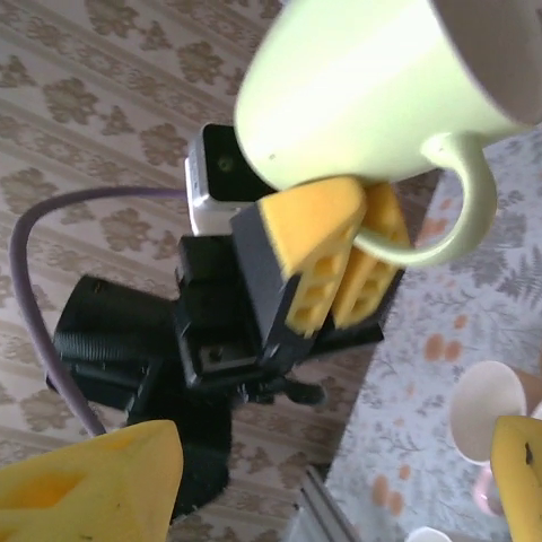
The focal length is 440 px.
If you kept only the pixel columns with index above width / 2, would the white mug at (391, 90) still be visible? Answer in JSON.
Answer:
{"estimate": "yes"}
Assuming grippers parked at each side edge of the image and the closer one picks things up, will the right gripper pick up the white mug? Answer in JSON.
Answer:
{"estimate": "yes"}
